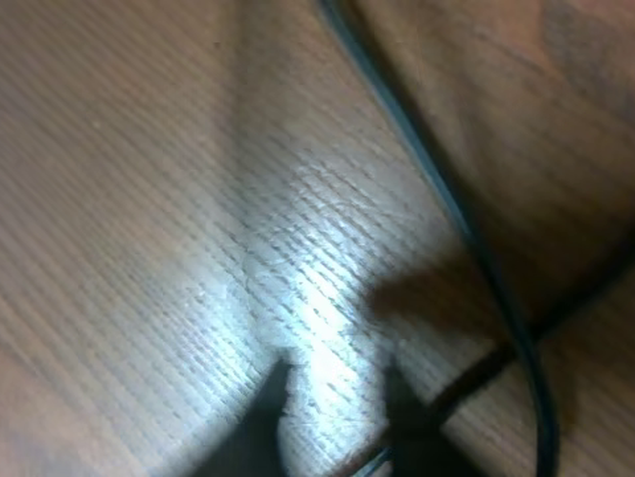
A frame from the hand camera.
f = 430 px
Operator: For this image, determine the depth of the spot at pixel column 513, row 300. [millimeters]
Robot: Approx. 103 mm
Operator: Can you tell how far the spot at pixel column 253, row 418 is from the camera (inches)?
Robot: Approx. 3 in
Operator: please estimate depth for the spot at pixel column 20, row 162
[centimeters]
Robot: Approx. 16 cm
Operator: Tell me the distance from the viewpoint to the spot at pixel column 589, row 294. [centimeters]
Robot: Approx. 10 cm
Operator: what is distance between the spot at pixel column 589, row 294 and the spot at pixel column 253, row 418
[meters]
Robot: Approx. 0.08 m
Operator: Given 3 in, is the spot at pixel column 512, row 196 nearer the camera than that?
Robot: Nope
